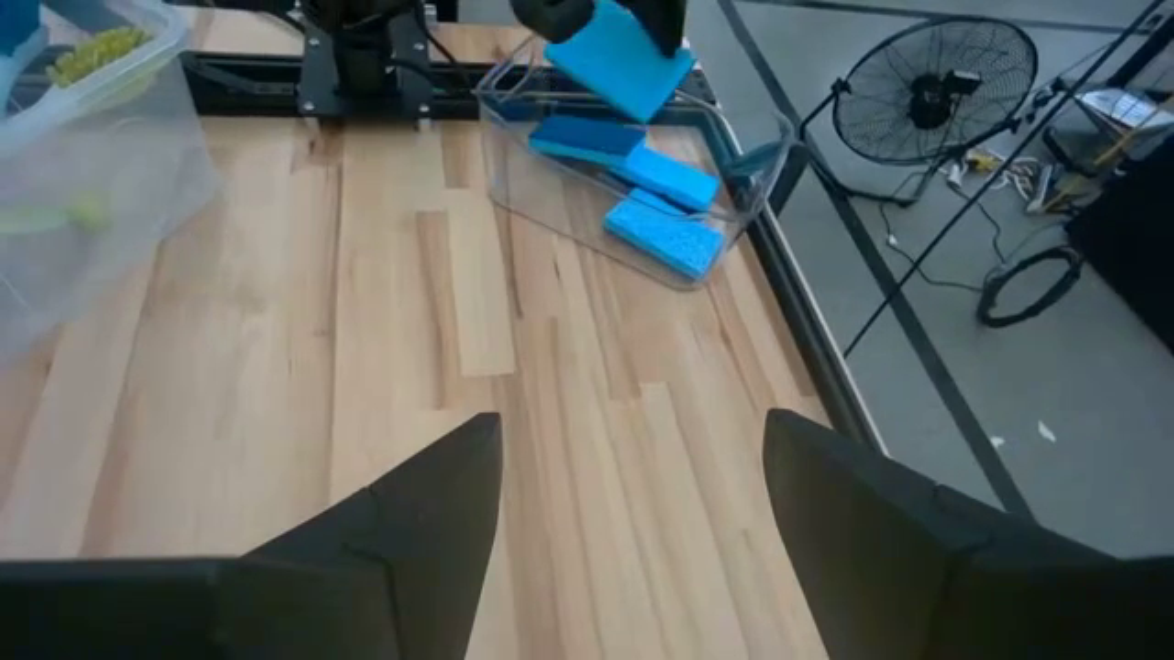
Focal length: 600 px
Determine the length of the blue sponge at (653, 228).
(A) 0.148m
(B) 0.072m
(C) 0.103m
(D) 0.213m

C

Distance of the blue brush at (569, 136) from the lens?
(A) 0.334m
(B) 0.591m

B

